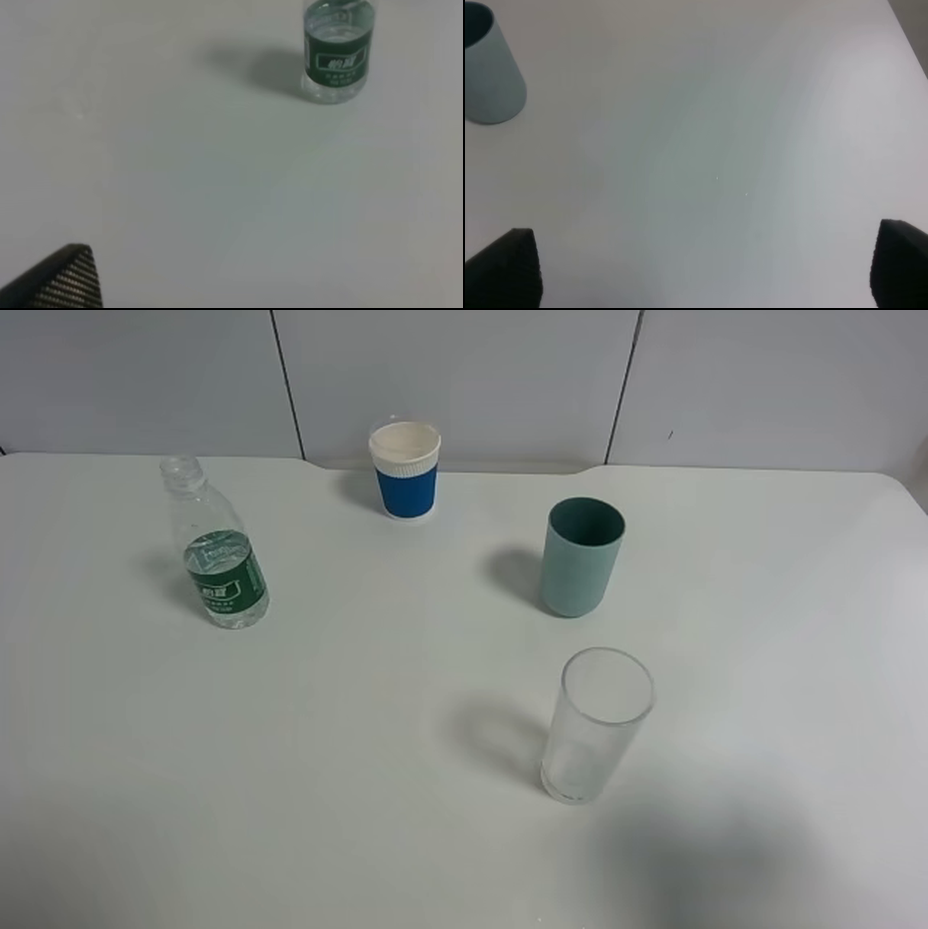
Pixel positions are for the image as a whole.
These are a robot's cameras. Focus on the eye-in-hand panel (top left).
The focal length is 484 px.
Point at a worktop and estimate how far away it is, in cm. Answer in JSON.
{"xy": [160, 166], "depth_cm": 43.6}
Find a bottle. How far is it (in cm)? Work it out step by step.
Position in the image: (338, 46)
Opposite edges: (303, 33), (372, 36)
Apparent size = sqrt((372 - 303)**2 + (36 - 33)**2) = 69 px
Actual size ~ 5.6 cm
Distance from the camera = focal length * actual size / apparent size = 484 * 5.6 / 69 = 39.3 cm
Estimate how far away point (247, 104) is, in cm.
47.1
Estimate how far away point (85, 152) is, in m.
0.458
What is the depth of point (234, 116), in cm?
46.3
